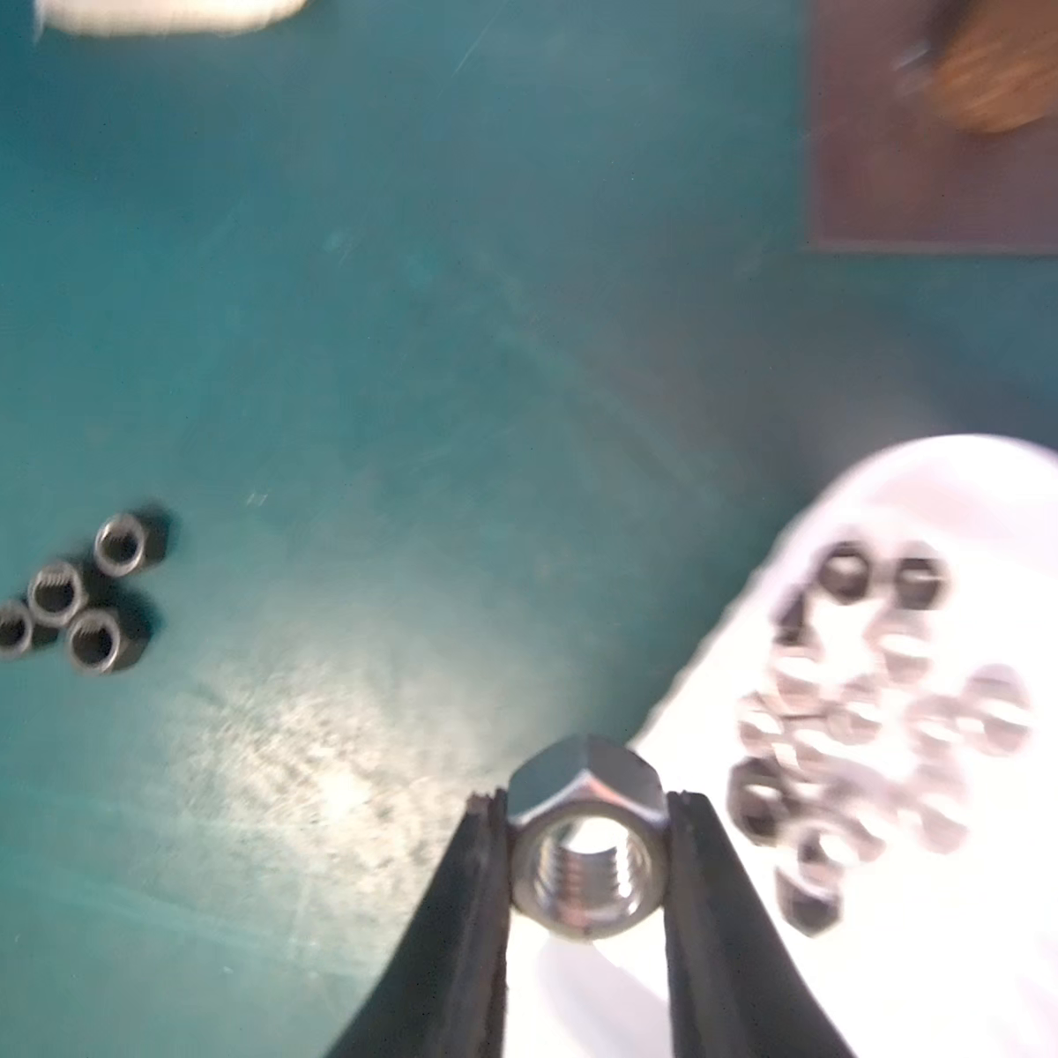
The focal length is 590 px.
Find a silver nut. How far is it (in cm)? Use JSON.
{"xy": [584, 795], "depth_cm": 8.4}
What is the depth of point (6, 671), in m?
0.244
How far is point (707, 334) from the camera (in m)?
0.244
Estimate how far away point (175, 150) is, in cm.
26.1
